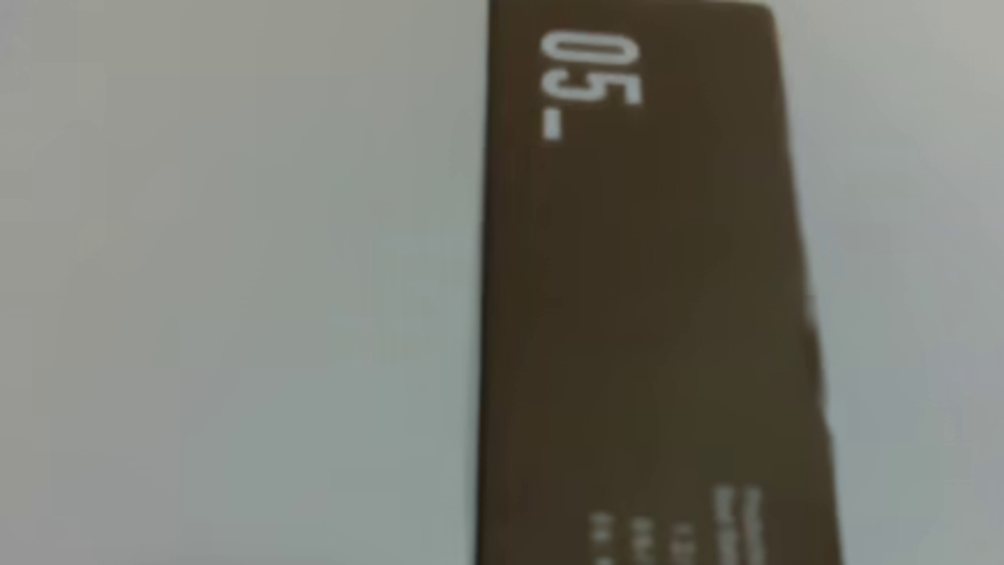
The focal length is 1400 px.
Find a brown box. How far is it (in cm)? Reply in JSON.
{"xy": [647, 506], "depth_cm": 11.1}
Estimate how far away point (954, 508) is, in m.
0.294
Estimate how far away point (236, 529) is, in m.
0.283
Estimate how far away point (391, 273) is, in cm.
31.9
